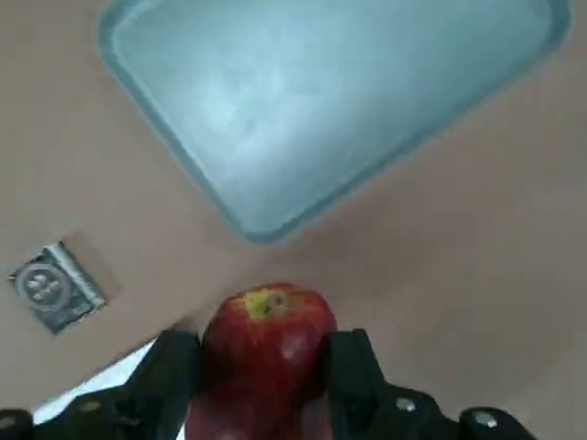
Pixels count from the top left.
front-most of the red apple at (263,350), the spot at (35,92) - The red apple at (263,350).
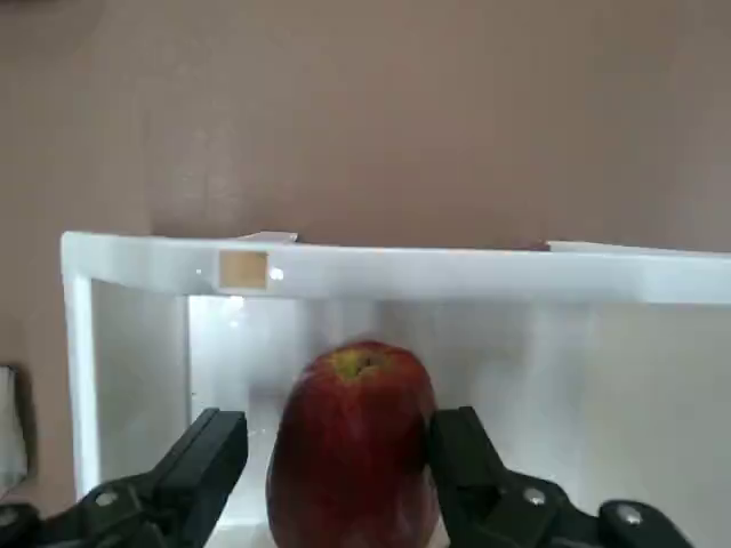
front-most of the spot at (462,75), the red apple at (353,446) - The red apple at (353,446).
